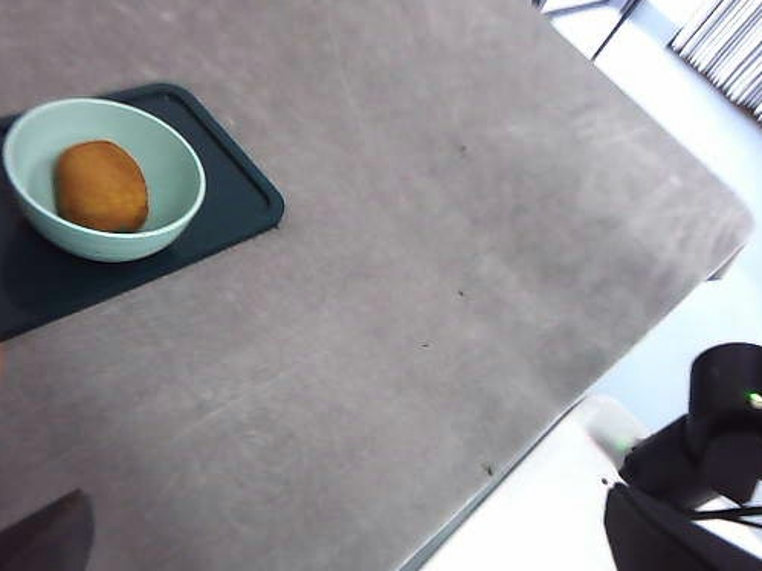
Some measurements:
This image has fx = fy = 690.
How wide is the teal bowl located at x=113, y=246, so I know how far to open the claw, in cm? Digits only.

12.2

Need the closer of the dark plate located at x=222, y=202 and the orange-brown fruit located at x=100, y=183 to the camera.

orange-brown fruit

